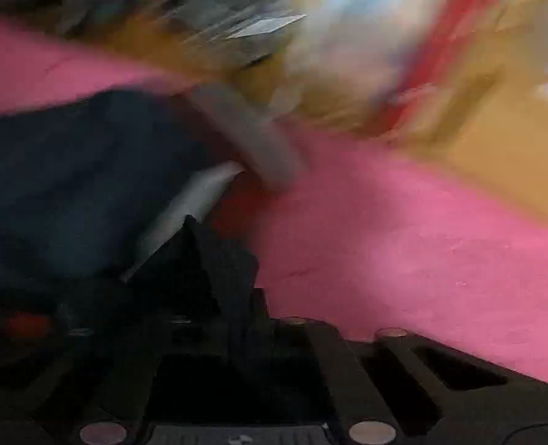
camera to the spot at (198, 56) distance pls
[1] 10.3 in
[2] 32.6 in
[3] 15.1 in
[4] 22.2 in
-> [1]
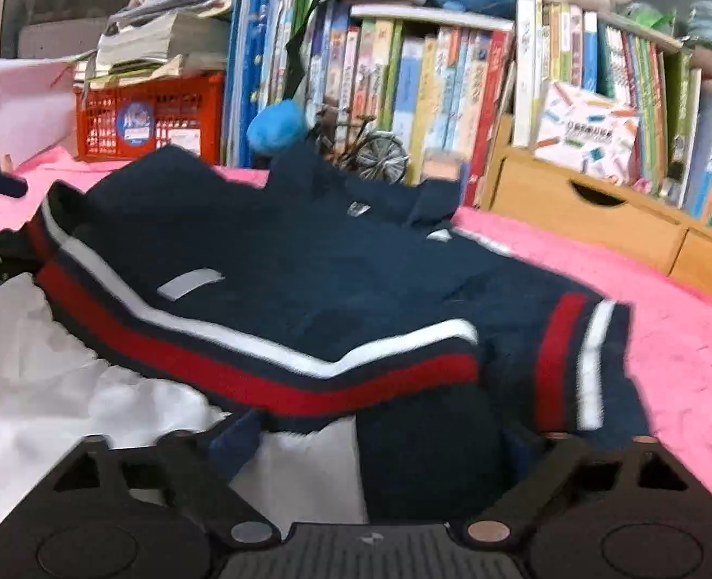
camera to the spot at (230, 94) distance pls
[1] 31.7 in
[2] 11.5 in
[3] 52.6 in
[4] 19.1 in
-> [4]
